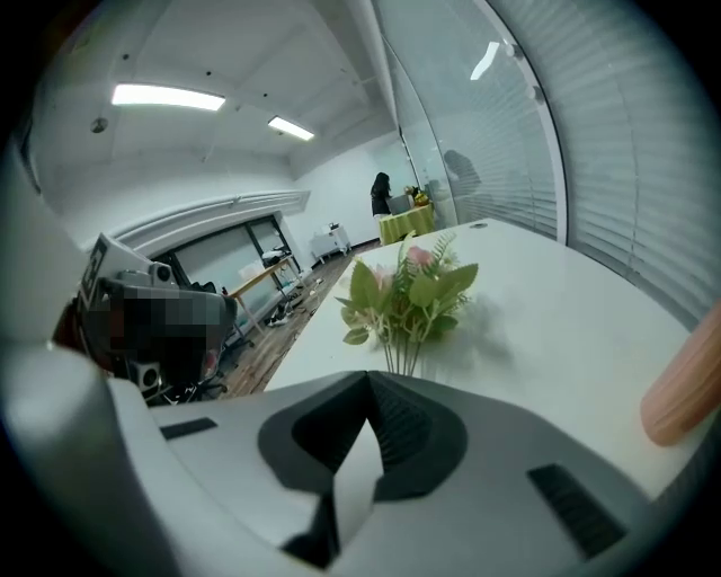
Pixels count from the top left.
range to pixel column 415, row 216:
2.10 meters
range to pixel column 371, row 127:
3.21 meters
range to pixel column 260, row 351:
1.75 meters
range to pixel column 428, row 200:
2.19 meters
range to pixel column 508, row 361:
0.13 meters
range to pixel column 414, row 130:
1.57 meters
